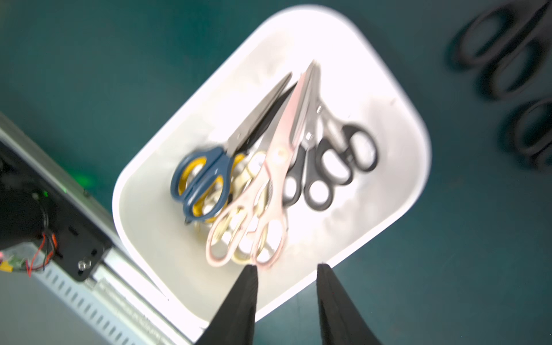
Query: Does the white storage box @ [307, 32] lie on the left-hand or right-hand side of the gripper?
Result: right
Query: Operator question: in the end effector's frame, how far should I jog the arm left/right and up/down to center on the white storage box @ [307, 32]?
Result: 0.8 inches to the right, 4.4 inches up
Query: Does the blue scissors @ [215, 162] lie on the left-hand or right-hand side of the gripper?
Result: left
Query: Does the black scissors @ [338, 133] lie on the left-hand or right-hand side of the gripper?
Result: right
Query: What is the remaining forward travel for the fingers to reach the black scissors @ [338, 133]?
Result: 5.1 inches
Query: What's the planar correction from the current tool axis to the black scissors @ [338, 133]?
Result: 2.2 inches to the right, 1.3 inches up
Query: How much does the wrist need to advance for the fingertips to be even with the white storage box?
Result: 5.3 inches
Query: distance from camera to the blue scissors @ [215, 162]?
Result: 7.7 inches
